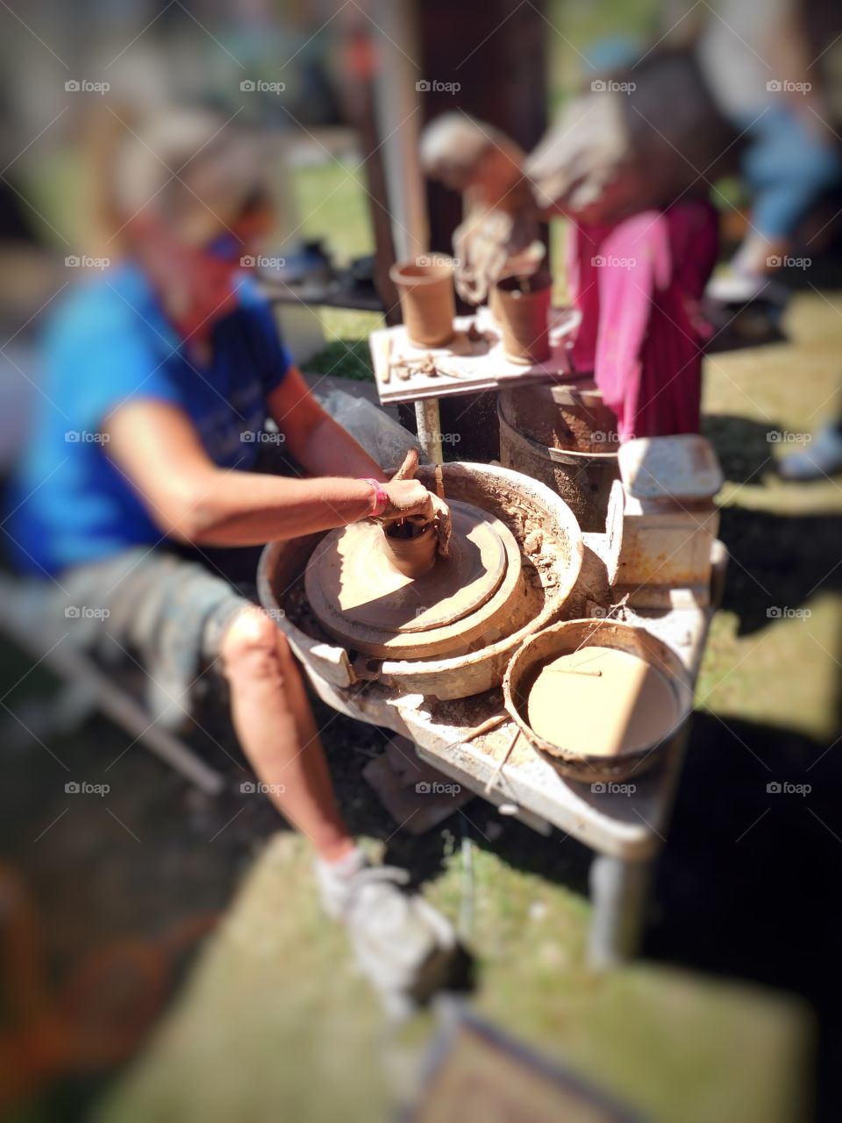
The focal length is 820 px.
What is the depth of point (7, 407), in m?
0.939
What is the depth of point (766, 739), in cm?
152.0
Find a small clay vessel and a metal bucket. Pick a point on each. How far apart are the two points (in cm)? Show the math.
Small clay vessel: at (524, 317), depth: about 152.9 cm
Metal bucket: at (606, 639), depth: about 119.9 cm
Offset across the image: about 57.1 cm
Depth offset = 152.9 - 119.9 = 33.0 cm
Total distance = sqrt(offset across the image^2 + depth offset^2) = sqrt(57.1^2 + 33.0^2) = 66.0 cm
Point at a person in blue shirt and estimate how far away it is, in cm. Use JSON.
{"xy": [201, 486], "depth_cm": 97.2}
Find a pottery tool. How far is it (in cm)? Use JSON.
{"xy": [503, 761], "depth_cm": 117.6}
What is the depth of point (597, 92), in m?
0.883
